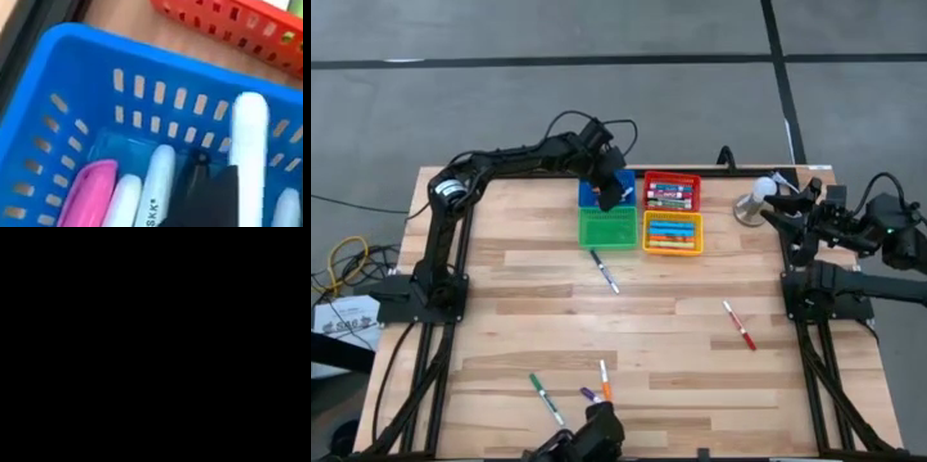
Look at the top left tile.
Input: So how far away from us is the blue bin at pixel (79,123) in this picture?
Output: 15.7 centimeters.
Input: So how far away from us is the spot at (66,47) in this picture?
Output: 13.0 centimeters.
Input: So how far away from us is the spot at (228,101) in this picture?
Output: 13.1 centimeters.
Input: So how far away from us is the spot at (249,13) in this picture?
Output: 14.4 centimeters.
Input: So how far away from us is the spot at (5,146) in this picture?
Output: 11.8 centimeters.
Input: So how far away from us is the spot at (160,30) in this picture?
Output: 18.9 centimeters.
